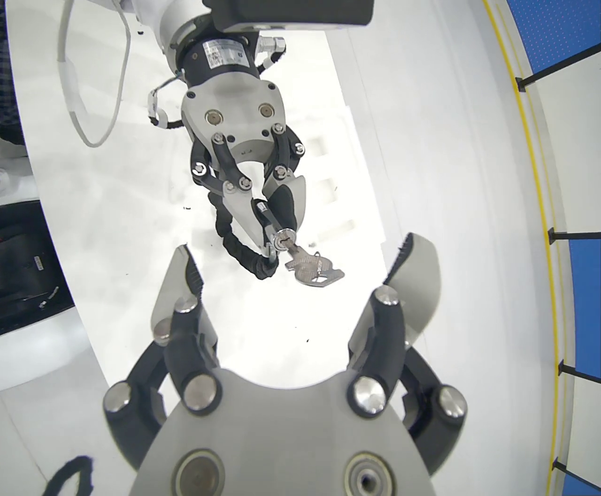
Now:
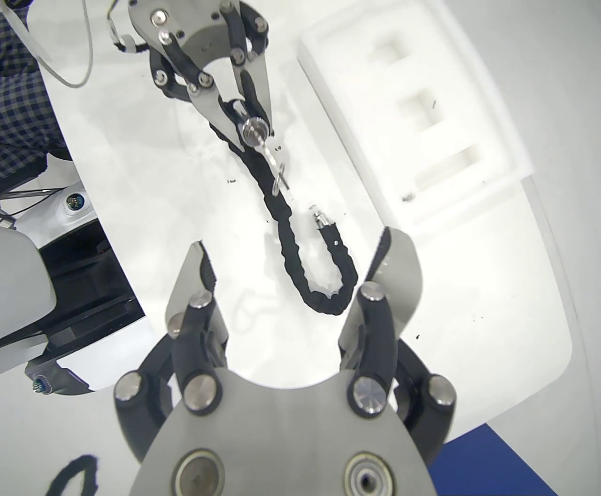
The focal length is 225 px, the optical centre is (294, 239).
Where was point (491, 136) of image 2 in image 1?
[365, 214]
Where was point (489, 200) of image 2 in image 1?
[361, 252]
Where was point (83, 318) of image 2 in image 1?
out of view
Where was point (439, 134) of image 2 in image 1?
[336, 207]
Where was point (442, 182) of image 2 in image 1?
[333, 238]
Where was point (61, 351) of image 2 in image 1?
out of view
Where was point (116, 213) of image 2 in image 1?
[67, 215]
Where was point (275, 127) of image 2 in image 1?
hidden
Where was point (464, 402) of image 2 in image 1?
hidden
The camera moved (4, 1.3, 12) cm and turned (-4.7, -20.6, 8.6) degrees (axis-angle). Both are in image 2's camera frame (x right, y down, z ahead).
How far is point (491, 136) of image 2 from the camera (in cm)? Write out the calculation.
In image 1: (365, 214)
Lens distortion: too large to triangulate
Depth by eye: about 28.4 cm
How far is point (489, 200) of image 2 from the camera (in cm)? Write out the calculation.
In image 1: (361, 252)
Lens distortion: too large to triangulate
Depth by eye: about 32.2 cm
